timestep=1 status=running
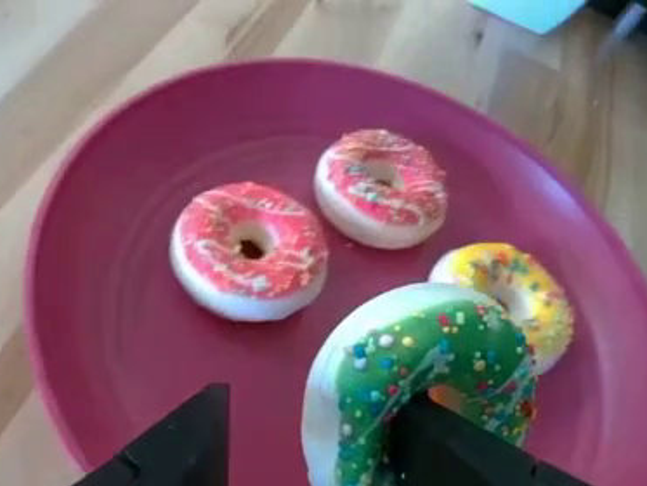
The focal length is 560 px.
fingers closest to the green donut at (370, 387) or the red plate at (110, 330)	The green donut.
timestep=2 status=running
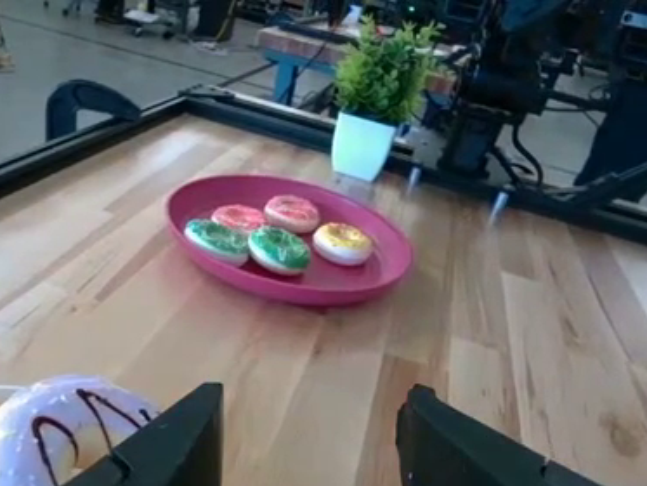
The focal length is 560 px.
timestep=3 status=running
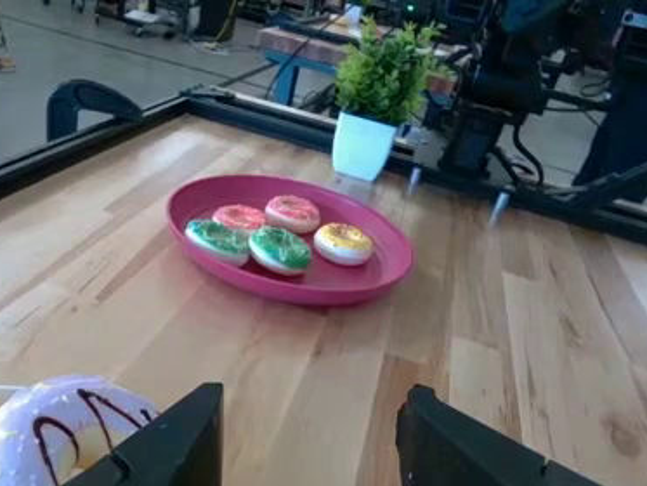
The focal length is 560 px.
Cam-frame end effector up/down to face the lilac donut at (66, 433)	Down.
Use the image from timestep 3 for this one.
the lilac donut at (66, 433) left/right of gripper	Left.
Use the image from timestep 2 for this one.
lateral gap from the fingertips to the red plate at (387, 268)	Right by 8.3 cm.
